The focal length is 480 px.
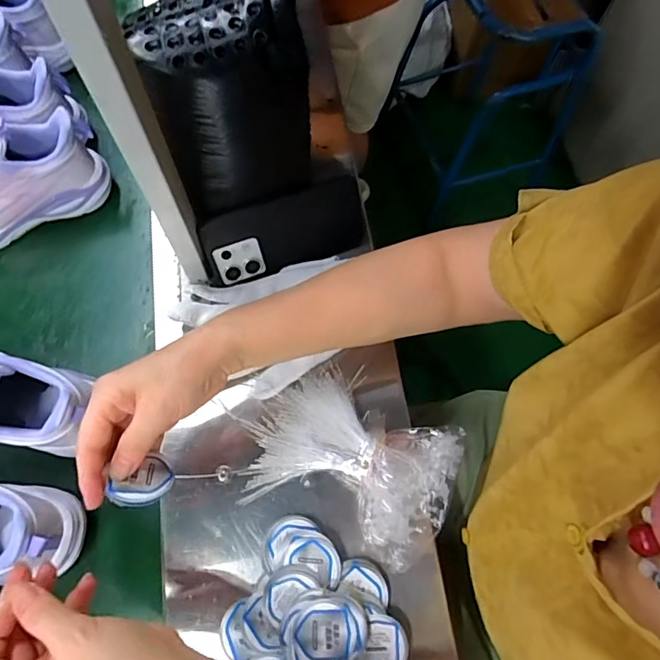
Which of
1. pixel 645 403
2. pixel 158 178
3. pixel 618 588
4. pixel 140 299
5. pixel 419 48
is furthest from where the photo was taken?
pixel 419 48

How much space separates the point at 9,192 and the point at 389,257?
39.7cm

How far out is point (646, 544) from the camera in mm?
251

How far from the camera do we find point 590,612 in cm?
27.8

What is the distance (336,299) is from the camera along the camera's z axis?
370mm

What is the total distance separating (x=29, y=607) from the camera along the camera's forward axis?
295mm

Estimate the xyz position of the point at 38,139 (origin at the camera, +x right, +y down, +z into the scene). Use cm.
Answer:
(-30.9, -20.2, 51.1)

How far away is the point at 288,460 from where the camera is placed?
43.2 centimetres

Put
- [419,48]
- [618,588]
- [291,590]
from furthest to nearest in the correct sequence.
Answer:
[419,48] > [291,590] > [618,588]

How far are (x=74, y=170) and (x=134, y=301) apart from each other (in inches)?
5.89

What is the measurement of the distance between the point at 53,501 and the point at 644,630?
0.43 meters

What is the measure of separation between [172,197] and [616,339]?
12.24 inches

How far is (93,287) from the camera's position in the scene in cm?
52.5

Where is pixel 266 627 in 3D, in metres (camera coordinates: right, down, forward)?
(-0.051, 0.240, 0.389)

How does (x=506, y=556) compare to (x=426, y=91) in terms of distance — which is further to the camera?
(x=426, y=91)

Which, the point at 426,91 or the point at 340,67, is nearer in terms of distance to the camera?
the point at 340,67

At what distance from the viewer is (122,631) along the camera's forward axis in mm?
293

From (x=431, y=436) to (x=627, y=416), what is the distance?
18.9cm

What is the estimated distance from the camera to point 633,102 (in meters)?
1.21

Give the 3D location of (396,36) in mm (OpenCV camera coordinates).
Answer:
(111, -490, 807)

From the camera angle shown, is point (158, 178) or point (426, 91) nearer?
point (158, 178)

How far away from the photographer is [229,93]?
395mm

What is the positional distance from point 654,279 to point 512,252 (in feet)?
0.31
